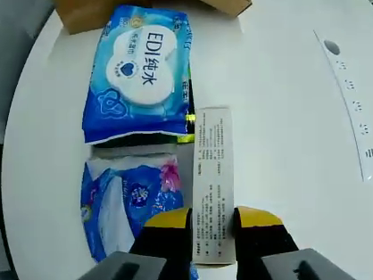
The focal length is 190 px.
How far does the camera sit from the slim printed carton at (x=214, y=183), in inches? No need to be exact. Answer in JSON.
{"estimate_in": 5}
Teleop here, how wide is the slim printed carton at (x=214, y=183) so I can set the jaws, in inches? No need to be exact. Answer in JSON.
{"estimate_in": 1}
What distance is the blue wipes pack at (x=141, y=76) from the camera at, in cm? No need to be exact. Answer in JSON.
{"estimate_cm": 17}
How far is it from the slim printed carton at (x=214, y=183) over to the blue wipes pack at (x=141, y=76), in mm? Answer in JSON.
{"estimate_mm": 125}
